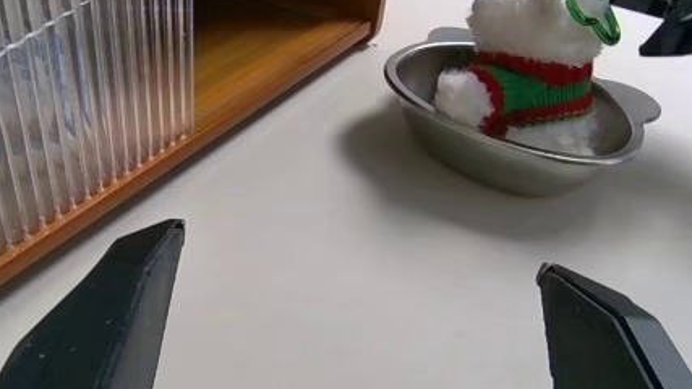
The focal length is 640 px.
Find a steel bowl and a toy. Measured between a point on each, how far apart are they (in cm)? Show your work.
Steel bowl: at (524, 170), depth ≈ 33.6 cm
Toy: at (524, 91), depth ≈ 34.8 cm
Offset across the image ≈ 4.4 cm
Depth offset = 34.8 - 33.6 = 1.2 cm
Distance = √(offset across the image² + depth offset²) = √(4.4² + 1.2²) = 4.6 cm
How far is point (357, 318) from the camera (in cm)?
27.0
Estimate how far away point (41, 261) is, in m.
0.272
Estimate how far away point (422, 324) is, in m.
0.271
